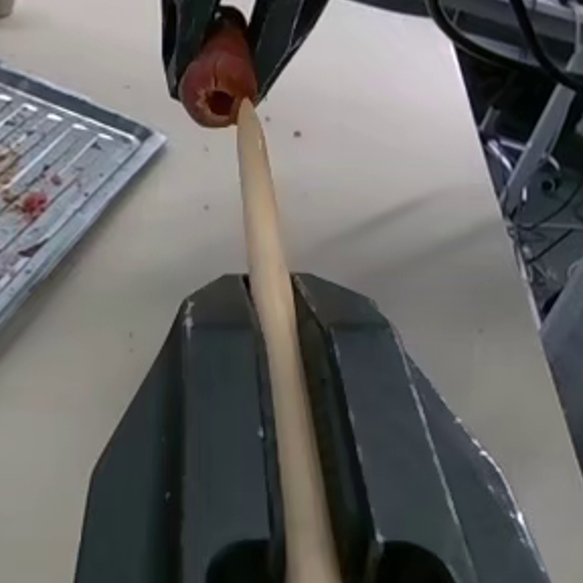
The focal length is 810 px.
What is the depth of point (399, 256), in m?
0.359
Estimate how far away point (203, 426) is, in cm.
6.8
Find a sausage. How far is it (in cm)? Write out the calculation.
Pixel: (215, 86)
Opposite edges: (196, 55), (256, 89)
Span in the image = sqrt((256 - 196)^2 + (89 - 55)^2) = 69 px
Real span: about 1.5 cm
Depth = focal length * real span / span in the image = 810 * 1.5 / 69 = 17.6 cm
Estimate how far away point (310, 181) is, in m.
0.399
